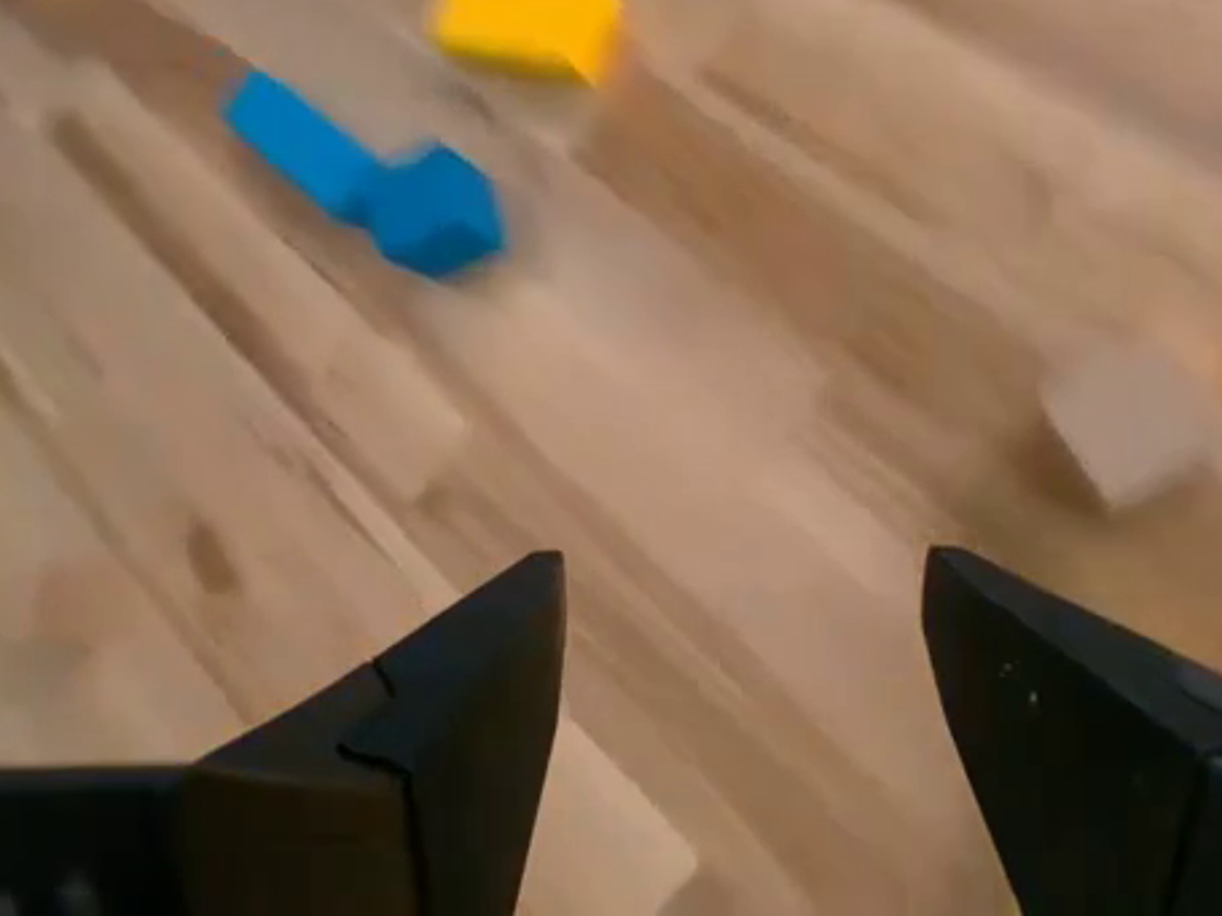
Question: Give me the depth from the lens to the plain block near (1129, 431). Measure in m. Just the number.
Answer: 0.207

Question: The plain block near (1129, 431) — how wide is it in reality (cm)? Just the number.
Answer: 3.3

